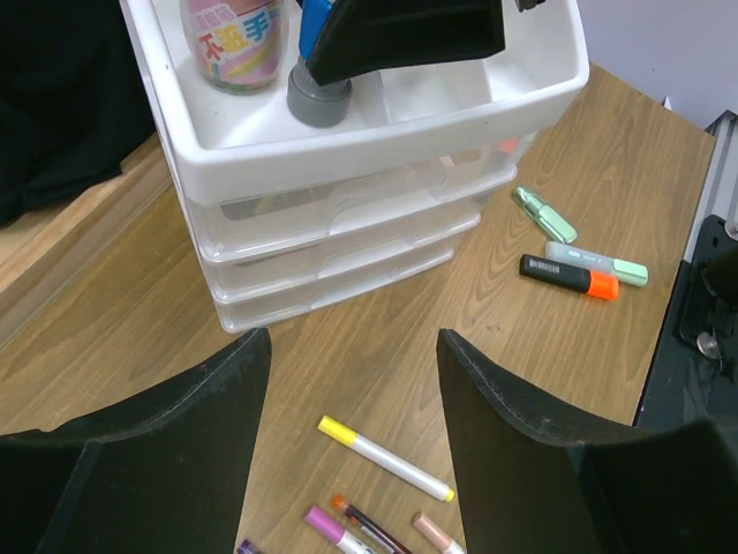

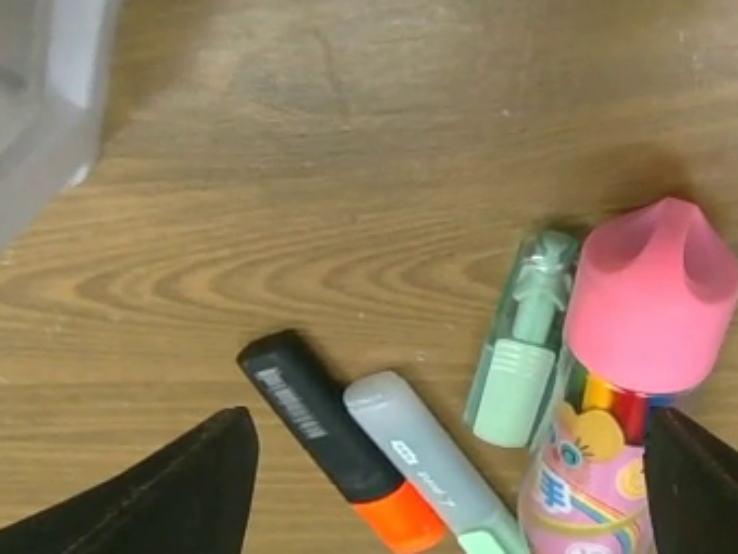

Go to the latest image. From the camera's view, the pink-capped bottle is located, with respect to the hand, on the right.
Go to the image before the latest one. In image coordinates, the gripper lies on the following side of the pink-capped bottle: right.
